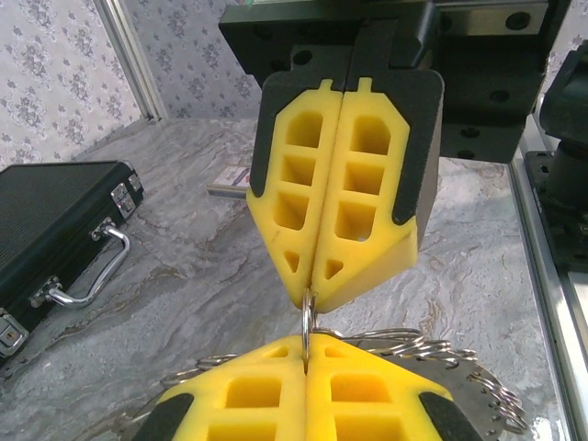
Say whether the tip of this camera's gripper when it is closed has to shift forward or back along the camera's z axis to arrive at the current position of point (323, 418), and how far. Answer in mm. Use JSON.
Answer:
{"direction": "back", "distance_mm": 36}

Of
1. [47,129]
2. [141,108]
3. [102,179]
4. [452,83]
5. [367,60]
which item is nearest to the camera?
[367,60]

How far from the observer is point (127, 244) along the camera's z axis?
1.373 ft

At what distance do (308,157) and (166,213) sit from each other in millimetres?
412

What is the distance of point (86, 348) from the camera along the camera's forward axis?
1.063 ft

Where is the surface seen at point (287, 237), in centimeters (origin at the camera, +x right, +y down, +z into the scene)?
(-0.3, 0.5, 10.5)

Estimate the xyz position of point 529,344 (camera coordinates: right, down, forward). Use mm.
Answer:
(173, 93, 268)

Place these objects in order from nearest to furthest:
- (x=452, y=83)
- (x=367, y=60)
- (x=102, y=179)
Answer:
(x=367, y=60)
(x=452, y=83)
(x=102, y=179)

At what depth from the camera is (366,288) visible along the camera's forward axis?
0.354 feet

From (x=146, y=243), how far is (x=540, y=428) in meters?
0.407

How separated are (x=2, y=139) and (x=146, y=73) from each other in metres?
0.333

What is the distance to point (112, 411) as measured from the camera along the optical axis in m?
0.274

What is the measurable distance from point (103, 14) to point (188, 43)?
177mm

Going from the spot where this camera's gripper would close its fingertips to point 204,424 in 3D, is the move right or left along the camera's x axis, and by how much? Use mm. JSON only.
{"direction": "left", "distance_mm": 16}

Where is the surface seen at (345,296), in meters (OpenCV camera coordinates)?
(0.014, 0.022, 0.105)

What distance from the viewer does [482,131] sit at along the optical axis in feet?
0.425

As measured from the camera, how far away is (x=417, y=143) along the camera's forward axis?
0.092m

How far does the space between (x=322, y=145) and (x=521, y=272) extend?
0.980ft

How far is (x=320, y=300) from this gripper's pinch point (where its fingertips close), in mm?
16

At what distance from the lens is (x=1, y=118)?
1.850 ft

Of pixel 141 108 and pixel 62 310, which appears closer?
pixel 62 310

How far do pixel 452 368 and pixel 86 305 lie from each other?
363mm

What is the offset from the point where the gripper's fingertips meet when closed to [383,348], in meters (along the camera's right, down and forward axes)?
(0.025, 0.004, 0.018)

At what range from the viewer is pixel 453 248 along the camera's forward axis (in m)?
0.355

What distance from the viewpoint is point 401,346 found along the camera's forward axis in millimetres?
112

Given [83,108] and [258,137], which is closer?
[258,137]

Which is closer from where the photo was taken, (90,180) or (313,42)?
(313,42)
